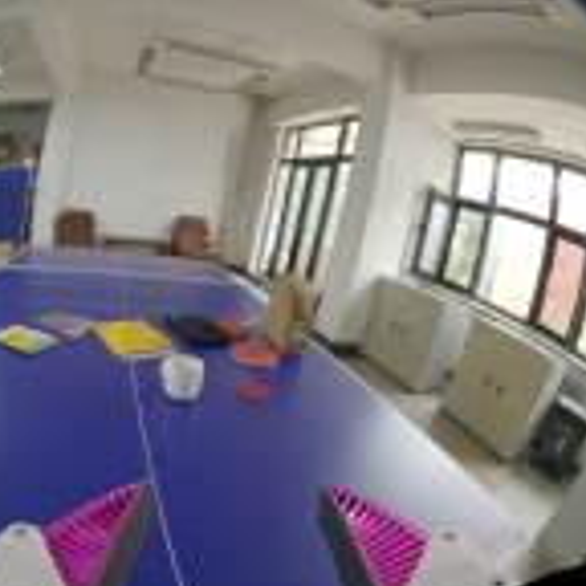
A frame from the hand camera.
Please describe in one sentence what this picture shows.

The picture shows a room with large windows and a blue table tennis table holding assorted items, with the magenta fingers of a gripper visible at the bottom edge.

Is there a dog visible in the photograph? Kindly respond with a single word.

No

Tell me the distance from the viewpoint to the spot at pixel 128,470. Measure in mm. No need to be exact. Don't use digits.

five hundred nineteen millimetres

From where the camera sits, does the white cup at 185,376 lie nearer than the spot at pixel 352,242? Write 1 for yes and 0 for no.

1

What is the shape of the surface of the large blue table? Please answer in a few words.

It is rectangular.

